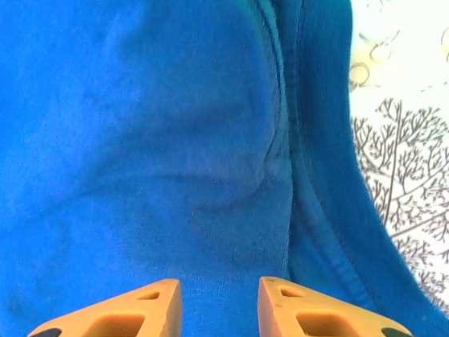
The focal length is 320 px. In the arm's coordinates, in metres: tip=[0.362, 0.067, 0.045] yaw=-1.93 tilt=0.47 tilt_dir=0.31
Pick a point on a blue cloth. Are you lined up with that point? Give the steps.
Blue cloth: at (121, 148)
Spot straight below the gripper: (237, 269)
Offset right in the image ~ -0.038 m
Offset up in the image ~ 0.044 m
Image right, in the arm's axes = (cos(yaw), sin(yaw)) = (cos(-1.93), sin(-1.93)) = (-0.352, -0.936)
Image up, in the arm's axes = (-sin(yaw), cos(yaw)) = (0.936, -0.352)
Move = offset right * image right + offset up * image up = -0.038 * (-0.352, -0.936) + 0.044 * (0.936, -0.352) = (0.055, 0.020) m
Target = tip + move = (0.362, 0.067) + (0.055, 0.020) = (0.417, 0.087) m
Length of the move = sqrt(0.055**2 + 0.020**2) = 0.059 m
Lined up (within 0.02 m)? 0.059 >= 0.02, so no
